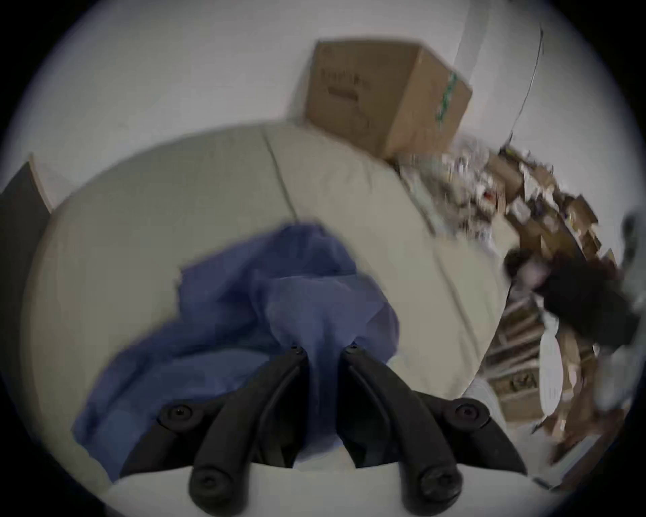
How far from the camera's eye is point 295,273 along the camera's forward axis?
0.795 ft

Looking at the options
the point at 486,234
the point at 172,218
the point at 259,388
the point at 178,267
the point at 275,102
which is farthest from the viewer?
the point at 275,102

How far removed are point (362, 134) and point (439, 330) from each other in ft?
2.262

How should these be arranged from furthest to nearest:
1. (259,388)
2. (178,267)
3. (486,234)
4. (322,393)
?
(486,234) > (178,267) > (322,393) > (259,388)

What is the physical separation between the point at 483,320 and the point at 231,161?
2.102 feet

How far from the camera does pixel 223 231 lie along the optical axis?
0.880ft

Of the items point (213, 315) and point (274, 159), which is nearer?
point (213, 315)

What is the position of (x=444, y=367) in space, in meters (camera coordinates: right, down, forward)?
(0.163, 0.146, 0.197)

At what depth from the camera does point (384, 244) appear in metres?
0.313

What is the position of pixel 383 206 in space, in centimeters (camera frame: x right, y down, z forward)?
(12.7, -11.1, 38.2)

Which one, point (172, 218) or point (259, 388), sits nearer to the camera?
point (259, 388)

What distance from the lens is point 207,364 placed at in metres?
0.157

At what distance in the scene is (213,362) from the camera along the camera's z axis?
0.525 feet

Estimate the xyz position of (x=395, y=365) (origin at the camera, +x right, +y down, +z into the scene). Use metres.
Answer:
(0.085, 0.125, 0.194)

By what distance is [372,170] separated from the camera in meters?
0.483

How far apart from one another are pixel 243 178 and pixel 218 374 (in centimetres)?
36.1

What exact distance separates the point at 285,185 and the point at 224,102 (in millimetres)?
721

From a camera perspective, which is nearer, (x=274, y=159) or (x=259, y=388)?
(x=259, y=388)

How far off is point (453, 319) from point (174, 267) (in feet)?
1.375

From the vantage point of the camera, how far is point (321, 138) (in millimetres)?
584

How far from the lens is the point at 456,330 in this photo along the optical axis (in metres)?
0.232

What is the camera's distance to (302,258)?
0.259 metres

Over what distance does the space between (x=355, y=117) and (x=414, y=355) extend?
77.9 centimetres
